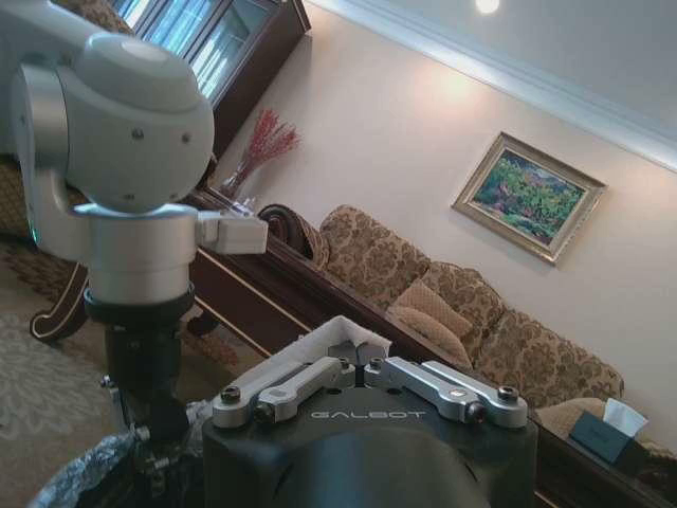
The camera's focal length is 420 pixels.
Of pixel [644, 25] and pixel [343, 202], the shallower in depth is pixel [644, 25].
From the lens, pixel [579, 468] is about 0.71 metres away.
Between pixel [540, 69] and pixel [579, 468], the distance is 3.05 metres.
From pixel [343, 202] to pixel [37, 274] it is 2.19 metres.
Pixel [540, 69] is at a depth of 2.98 metres.
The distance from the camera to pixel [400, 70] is 3.26 metres.
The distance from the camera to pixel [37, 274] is 1.31 metres.
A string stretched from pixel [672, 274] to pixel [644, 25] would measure 1.51 metres.
